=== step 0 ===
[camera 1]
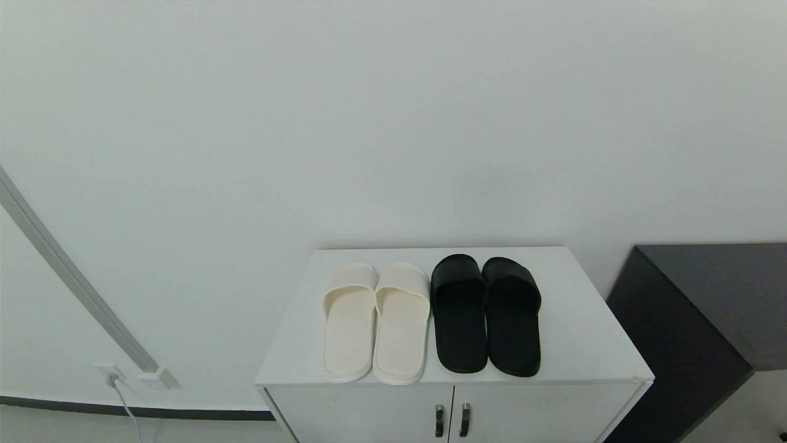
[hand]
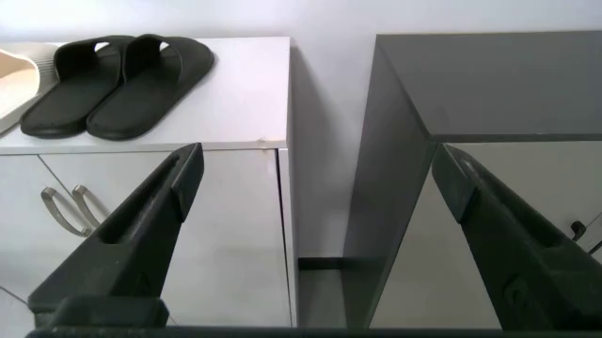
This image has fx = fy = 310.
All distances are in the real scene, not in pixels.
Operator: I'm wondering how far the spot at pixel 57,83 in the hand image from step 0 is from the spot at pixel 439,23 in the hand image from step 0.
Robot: Close to 68.0 centimetres.
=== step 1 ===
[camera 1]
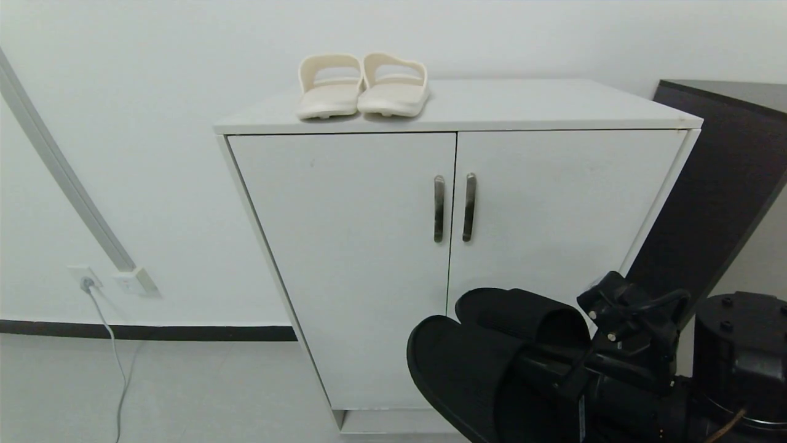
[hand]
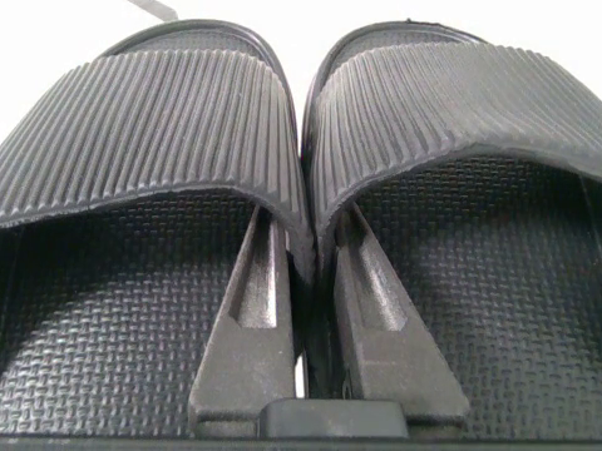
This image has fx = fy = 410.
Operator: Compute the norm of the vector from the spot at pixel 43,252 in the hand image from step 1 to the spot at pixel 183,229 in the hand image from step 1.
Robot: It comes to 3.5 centimetres.
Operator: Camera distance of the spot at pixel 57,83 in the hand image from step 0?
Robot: About 43.5 centimetres from the camera.
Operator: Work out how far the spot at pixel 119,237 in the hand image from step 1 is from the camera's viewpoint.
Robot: The depth is 10.7 centimetres.
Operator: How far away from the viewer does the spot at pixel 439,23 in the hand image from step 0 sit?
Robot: It's roughly 62.0 centimetres from the lens.
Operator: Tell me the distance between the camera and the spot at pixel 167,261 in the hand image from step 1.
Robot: I'd say 10.5 centimetres.
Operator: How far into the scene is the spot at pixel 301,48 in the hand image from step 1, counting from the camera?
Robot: 37.2 centimetres or so.
